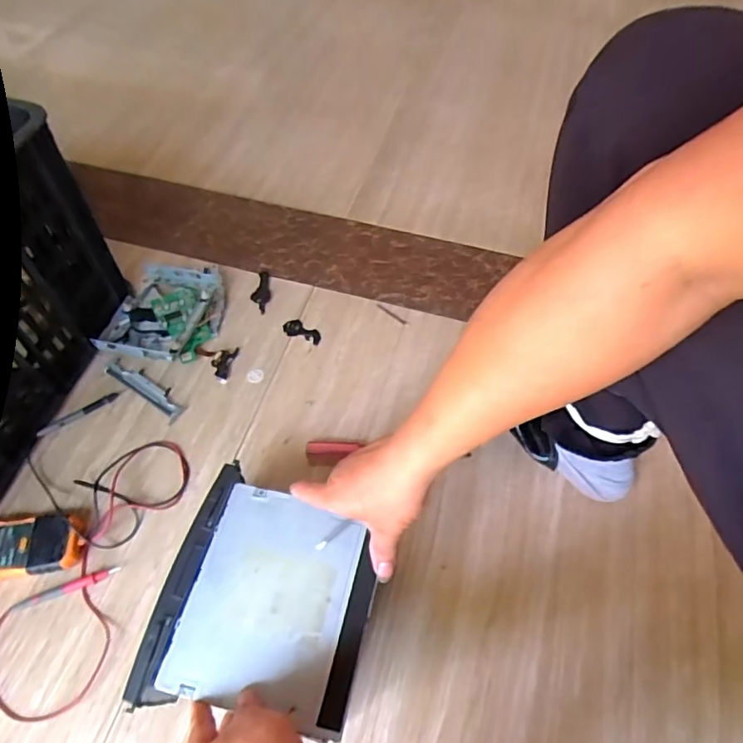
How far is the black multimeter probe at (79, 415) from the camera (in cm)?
68.7
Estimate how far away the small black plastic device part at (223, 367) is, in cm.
73.3
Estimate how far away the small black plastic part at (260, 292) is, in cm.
80.8
